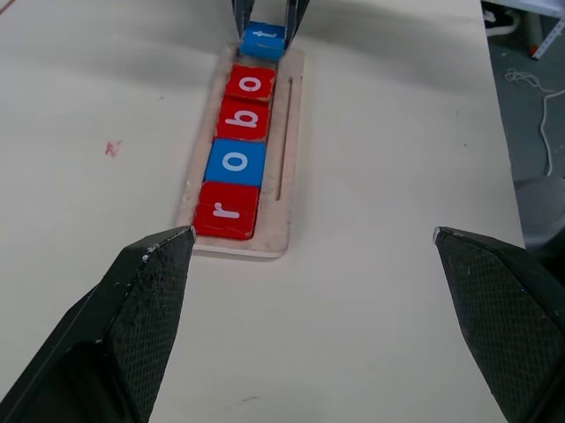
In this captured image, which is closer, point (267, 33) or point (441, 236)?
point (441, 236)

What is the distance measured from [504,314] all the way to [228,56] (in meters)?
0.23

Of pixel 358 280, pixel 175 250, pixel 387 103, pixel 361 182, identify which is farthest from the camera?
pixel 387 103

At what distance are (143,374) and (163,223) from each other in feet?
0.39

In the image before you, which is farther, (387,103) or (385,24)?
(385,24)

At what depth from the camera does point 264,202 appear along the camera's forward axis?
191 mm

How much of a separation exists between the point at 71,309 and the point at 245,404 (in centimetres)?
10.6

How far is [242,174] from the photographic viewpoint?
7.58 inches

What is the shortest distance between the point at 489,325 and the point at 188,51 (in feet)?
0.80

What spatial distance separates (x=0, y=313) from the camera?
5.80 inches

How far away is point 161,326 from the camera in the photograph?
7.6cm

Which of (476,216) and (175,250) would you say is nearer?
(175,250)

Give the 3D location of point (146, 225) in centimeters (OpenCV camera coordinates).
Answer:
(-6.9, 0.6, 17.6)

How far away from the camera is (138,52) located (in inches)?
9.29

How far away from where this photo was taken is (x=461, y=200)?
20.9 centimetres

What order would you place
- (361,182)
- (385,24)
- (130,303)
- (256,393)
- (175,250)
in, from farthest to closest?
(385,24) → (361,182) → (256,393) → (175,250) → (130,303)

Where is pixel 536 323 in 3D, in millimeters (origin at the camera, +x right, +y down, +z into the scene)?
(45, 20, 62)

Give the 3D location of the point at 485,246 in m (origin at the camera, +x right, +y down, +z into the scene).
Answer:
(0.046, 0.008, 0.078)

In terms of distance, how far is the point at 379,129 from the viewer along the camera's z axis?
232 millimetres

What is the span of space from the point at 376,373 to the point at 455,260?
8.9cm

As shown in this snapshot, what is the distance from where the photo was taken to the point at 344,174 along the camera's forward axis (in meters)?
0.21

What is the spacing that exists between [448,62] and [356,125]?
114 millimetres

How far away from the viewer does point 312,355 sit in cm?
15.8
